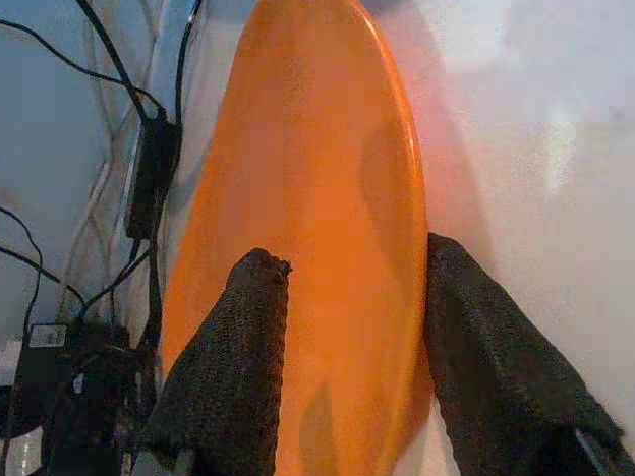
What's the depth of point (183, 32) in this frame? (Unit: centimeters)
It's roughly 43 cm from the lens.
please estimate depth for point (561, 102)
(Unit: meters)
I'd say 0.09 m.
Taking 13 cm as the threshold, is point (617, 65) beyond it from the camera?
No.
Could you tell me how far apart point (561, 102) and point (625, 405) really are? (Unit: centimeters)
roughly 6 cm
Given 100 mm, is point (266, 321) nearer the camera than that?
Yes.
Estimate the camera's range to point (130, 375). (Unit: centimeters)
Somewhere near 45 cm.
